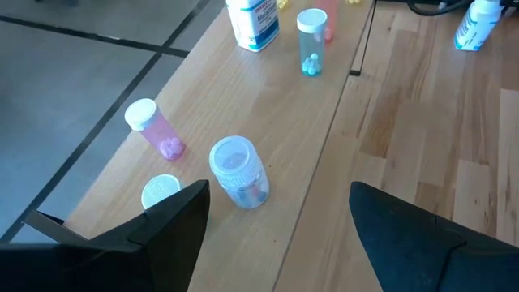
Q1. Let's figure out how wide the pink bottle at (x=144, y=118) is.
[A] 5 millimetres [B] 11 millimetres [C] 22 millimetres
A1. [C] 22 millimetres

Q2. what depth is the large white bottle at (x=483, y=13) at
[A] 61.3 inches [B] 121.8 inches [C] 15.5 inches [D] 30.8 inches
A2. [C] 15.5 inches

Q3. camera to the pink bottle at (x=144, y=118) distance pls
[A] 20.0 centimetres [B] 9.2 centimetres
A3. [A] 20.0 centimetres

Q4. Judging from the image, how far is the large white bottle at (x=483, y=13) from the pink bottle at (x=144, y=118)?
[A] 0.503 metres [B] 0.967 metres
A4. [A] 0.503 metres

